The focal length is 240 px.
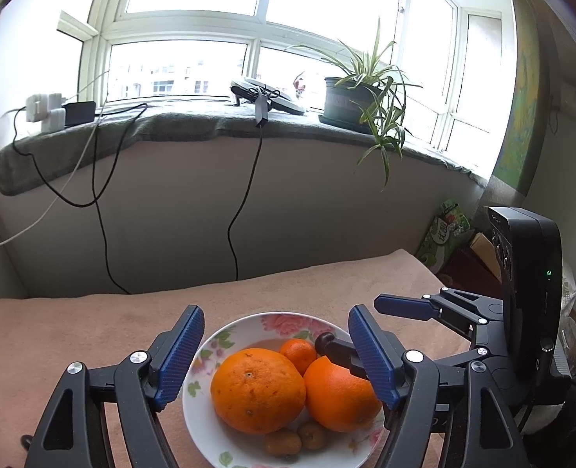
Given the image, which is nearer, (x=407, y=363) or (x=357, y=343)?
(x=407, y=363)

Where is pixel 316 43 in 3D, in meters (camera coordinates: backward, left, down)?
(-0.921, -0.157, -0.956)

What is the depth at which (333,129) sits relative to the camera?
414 mm

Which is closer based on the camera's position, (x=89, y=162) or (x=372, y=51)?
(x=89, y=162)

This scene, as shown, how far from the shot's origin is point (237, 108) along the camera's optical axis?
1.672 ft

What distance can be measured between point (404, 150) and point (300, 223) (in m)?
0.314

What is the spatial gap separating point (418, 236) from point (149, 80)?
1256 mm

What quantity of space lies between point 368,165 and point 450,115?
5.836 feet

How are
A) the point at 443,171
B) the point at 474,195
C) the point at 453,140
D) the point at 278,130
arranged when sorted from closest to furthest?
the point at 278,130 → the point at 443,171 → the point at 474,195 → the point at 453,140

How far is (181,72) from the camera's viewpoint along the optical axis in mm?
818

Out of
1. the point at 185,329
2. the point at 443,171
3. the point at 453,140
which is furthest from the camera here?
the point at 453,140

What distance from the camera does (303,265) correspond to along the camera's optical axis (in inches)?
21.77

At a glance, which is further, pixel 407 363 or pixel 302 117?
pixel 302 117

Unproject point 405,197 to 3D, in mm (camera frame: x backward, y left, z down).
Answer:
(-596, -319, -101)

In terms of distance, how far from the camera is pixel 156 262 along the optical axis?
1.245 feet

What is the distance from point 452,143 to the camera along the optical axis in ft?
5.187

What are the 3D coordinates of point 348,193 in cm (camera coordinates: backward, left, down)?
(-49.9, -12.9, -8.7)

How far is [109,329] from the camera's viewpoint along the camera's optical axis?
0.642ft

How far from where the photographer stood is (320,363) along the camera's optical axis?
0.172 m

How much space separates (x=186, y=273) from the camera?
1.382ft

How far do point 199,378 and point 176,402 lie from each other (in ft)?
0.128

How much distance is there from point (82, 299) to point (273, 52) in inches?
46.81

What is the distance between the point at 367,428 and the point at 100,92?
125.8cm
